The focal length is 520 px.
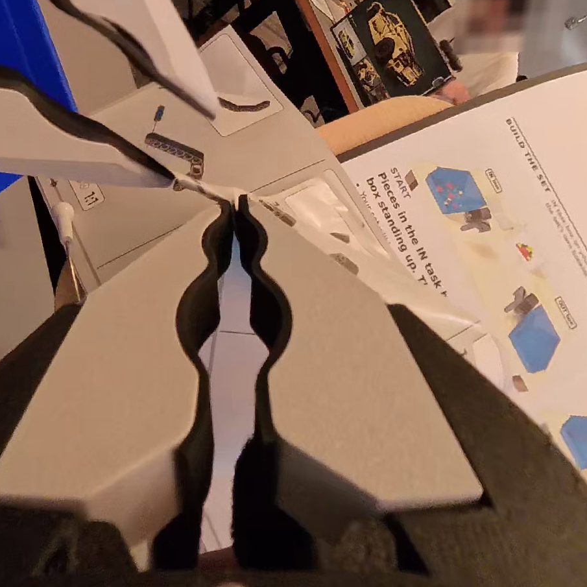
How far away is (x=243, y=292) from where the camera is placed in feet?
0.674

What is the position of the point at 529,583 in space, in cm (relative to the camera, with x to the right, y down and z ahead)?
(2.4, 3.0, 6.2)

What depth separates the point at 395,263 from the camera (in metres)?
0.233

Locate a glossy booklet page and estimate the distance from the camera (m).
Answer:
[327,212], 0.227 m

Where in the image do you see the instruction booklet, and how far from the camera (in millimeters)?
(574, 307), 278 millimeters

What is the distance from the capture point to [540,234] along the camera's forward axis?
27.9cm

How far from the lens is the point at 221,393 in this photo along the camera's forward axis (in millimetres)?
206

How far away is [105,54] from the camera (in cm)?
57.8

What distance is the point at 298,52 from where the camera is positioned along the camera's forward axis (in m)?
1.850

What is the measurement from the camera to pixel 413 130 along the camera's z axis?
26.3cm

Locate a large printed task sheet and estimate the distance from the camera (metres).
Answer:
(557, 272), 0.278 metres

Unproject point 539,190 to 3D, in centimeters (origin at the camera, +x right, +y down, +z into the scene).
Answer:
(12.5, -5.6, 28.4)

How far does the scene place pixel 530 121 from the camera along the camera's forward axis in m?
0.292
